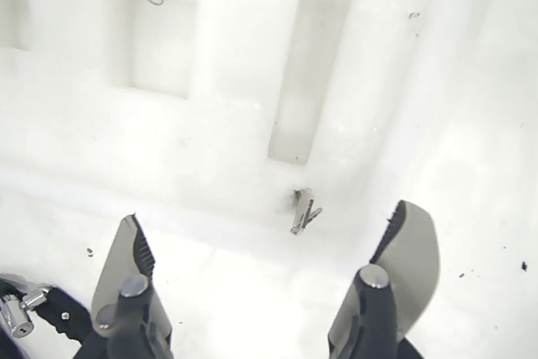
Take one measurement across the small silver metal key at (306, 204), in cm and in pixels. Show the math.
Physical size ≈ 2.3 cm
Edge pixels: (305, 227), (308, 188)
Apparent size = √((308 - 305)² + (227 - 188)²) = 39 px
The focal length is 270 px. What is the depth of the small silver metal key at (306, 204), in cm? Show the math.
Distance from the camera = focal length × physical size / apparent size = 270 × 2.3 / 39 = 15.9 cm
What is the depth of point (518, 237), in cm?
17.9
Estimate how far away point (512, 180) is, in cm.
16.6
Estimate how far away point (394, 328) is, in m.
0.07
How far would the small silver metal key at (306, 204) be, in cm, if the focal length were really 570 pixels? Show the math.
Distance from the camera = focal length × physical size / apparent size = 570 × 2.3 / 39 = 33.6 cm
